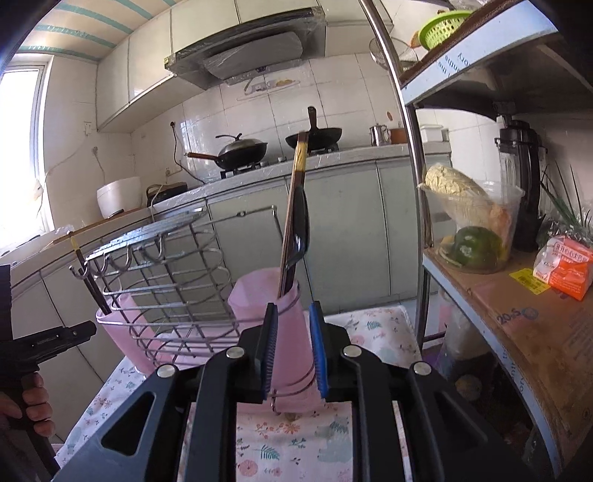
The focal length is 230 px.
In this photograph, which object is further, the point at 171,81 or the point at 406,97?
the point at 171,81

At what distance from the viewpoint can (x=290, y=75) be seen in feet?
3.979

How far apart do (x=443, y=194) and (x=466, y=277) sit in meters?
0.174

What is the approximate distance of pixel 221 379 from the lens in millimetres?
62

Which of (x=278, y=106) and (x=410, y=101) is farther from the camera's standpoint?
(x=278, y=106)

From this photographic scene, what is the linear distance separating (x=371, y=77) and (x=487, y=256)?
4.817 ft

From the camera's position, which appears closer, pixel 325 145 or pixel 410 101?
pixel 410 101

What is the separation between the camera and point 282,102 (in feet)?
4.242

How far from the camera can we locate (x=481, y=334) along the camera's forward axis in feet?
0.844

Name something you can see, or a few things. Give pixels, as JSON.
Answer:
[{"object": "window", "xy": [22, 148]}]

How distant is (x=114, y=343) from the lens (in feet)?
2.261

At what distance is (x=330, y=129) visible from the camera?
1021 mm

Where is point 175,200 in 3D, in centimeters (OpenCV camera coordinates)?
(-60.0, -26.1, 101.3)

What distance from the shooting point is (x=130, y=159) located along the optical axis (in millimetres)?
1463

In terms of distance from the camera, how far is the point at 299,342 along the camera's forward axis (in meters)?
0.186

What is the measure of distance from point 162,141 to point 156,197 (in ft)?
2.319

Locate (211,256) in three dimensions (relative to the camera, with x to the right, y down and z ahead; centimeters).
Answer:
(-42.2, 2.0, 110.8)

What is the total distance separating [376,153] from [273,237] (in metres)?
0.590
